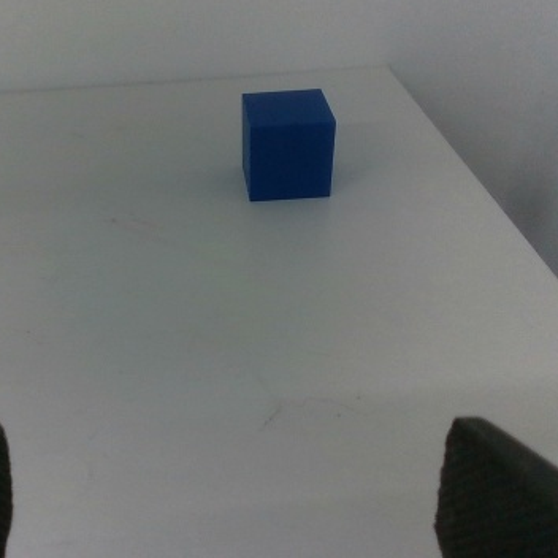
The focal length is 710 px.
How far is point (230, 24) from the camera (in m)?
0.602
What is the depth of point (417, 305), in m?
0.357
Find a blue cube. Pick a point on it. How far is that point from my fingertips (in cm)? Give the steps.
Where the fingertips would meet: pixel (222, 469), depth ≈ 11.9 cm
Blue cube: pixel (289, 122), depth ≈ 42.1 cm
Ahead = object depth - fingertip depth = 42.1 - 11.9 = 30.2 cm
Right of the fingertips ≈ 5.8 cm
Down from the fingertips ≈ -12.2 cm
Straight-line distance = √(ahead² + right² + down²) = √(30.2² + 5.8² + (-12.2)²) = 33.1 cm
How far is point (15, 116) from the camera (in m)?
0.584
